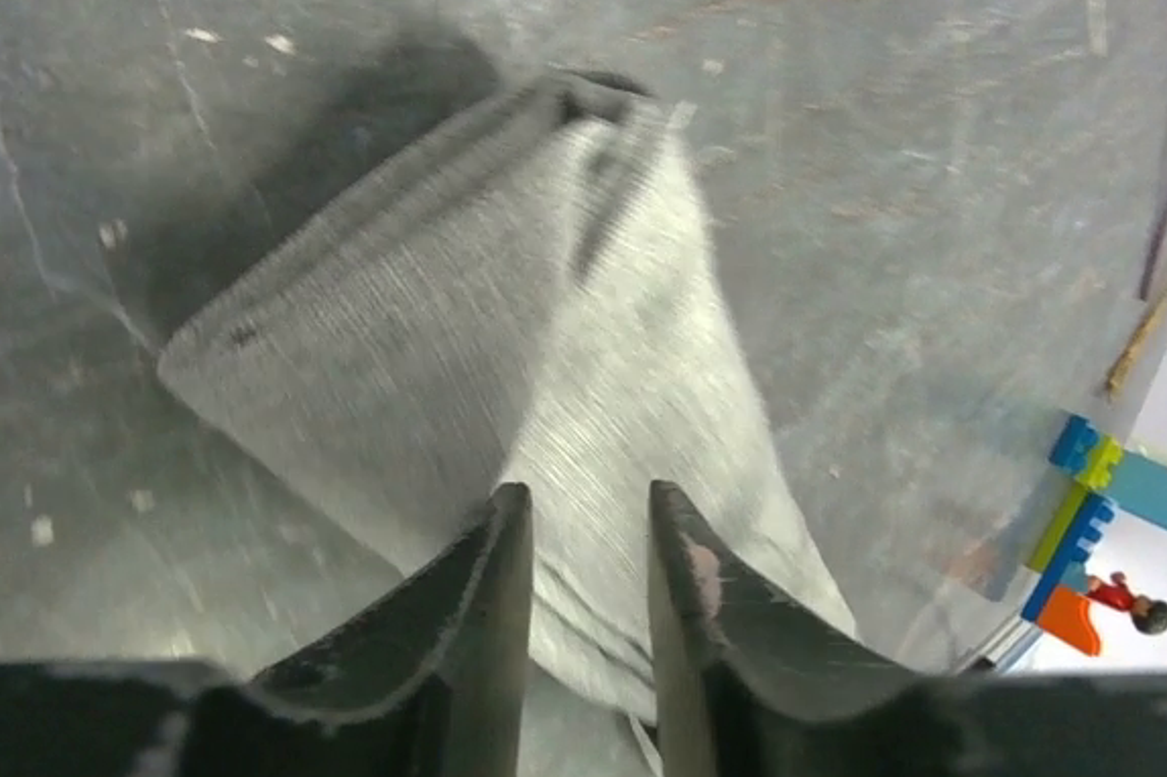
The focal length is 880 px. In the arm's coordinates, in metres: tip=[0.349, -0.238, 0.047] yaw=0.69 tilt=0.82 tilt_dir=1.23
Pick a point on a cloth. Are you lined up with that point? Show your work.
Cloth: at (472, 338)
Where the gripper would land if lowered vertically: (521, 456)
Gap right in the picture ≈ -0.008 m
Gap up in the picture ≈ 0.026 m
Picture right, in the arm's axes = (cos(yaw), sin(yaw)) = (cos(0.69), sin(0.69)) = (0.771, 0.637)
Picture up, in the arm's axes = (-sin(yaw), cos(yaw)) = (-0.637, 0.771)
Move = gap right * picture right + gap up * picture up = -0.008 * (0.771, 0.637) + 0.026 * (-0.637, 0.771) = (-0.023, 0.015) m
Goal = tip + move = (0.349, -0.238) + (-0.023, 0.015) = (0.326, -0.223) m
Length of the move = sqrt((-0.023)^2 + 0.015^2) = 0.027 m
Lined up (within 0.02 m)? 0.027 >= 0.02, so no
